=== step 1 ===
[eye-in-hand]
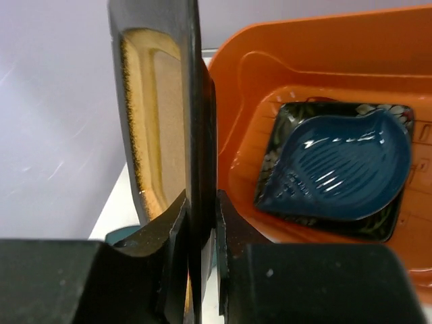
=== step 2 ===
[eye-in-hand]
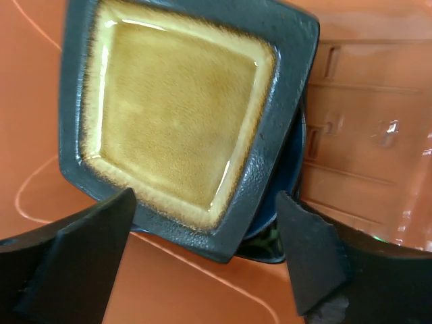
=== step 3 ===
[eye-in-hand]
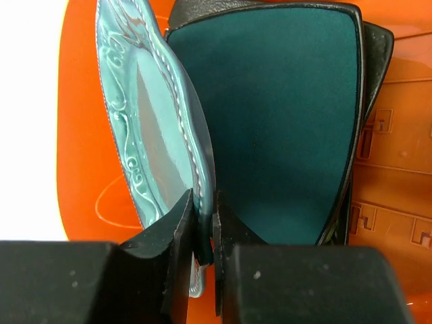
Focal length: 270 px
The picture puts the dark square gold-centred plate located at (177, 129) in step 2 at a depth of 218 millimetres.
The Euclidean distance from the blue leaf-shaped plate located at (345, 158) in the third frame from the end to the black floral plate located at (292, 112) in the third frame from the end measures 117 millimetres.
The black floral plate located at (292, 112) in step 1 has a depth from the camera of 423 millimetres.
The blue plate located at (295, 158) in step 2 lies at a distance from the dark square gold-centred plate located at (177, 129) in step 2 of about 98 millimetres.
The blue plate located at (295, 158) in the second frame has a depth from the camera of 179 millimetres.
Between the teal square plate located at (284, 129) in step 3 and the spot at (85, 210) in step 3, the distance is 259 millimetres.
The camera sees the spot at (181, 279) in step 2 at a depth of 229 millimetres.
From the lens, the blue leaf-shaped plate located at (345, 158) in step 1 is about 350 millimetres away.
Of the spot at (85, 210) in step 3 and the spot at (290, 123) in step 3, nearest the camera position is the spot at (290, 123) in step 3.
